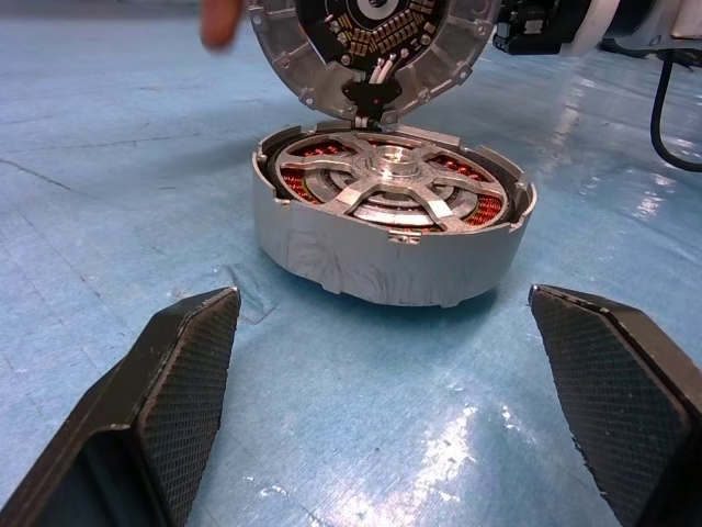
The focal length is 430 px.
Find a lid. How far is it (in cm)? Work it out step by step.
Pixel: (364, 60)
Edge pixels: (271, 63), (472, 63)
Apparent size = 472 - 271 = 201 px
Real size: about 7.3 cm
Distance = focal length * real size / apparent size = 430 * 7.3 / 201 = 15.6 cm
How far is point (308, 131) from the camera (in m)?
0.16
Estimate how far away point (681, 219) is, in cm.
21.1
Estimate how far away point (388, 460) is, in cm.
9.3
